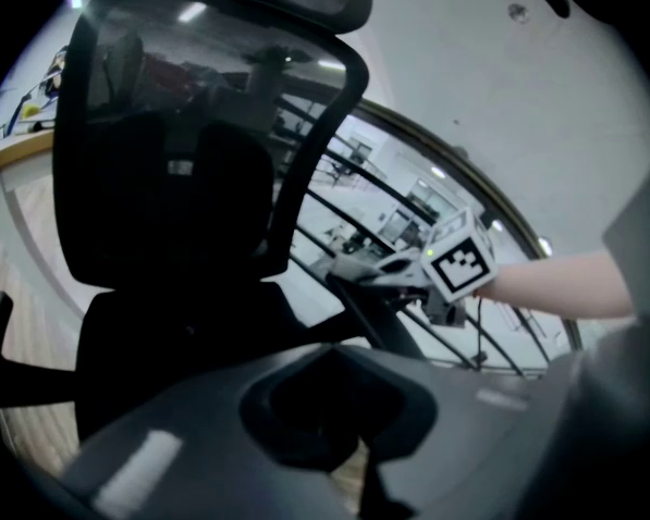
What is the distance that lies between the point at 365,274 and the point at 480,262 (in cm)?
16.6

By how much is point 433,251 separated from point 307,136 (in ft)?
0.924

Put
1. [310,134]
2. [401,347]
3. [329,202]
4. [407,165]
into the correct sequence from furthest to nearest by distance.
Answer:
[407,165] > [329,202] > [310,134] > [401,347]

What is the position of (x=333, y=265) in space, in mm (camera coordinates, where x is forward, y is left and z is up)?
(267, -14, -10)

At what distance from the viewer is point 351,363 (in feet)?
0.260

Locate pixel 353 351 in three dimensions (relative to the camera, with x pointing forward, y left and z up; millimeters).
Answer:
(85, -16, -53)

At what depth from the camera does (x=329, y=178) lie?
2976mm

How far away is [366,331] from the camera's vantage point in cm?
23.2

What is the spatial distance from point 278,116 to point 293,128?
0.111ft

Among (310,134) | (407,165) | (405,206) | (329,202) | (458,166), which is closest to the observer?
(310,134)

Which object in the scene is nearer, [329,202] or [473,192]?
[473,192]

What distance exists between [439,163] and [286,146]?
47.5cm

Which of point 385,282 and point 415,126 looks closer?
point 385,282

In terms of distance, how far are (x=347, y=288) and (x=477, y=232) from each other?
0.200 m

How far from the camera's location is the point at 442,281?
0.514 ft

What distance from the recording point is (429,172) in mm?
4231

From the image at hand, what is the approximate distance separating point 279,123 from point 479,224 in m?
0.325

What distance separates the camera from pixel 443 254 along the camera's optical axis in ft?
0.484

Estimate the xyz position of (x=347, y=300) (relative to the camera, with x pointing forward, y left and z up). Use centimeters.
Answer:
(26.0, -3.7, -6.7)

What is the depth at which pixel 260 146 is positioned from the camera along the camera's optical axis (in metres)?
0.225

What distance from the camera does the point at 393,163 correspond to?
15.106 ft

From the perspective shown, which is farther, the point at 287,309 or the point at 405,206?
the point at 405,206

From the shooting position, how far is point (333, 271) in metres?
0.270
